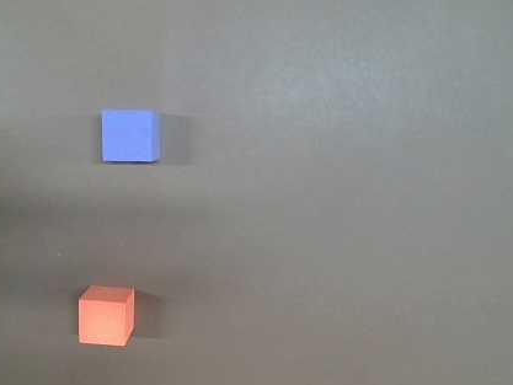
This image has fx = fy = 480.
Can you estimate how wide the purple block at pixel (129, 135) actually is, in meters? Digits only.
0.070
how far the purple block at pixel (129, 135) from the orange block at pixel (107, 316)
Give it in meters. Digits only.
0.232
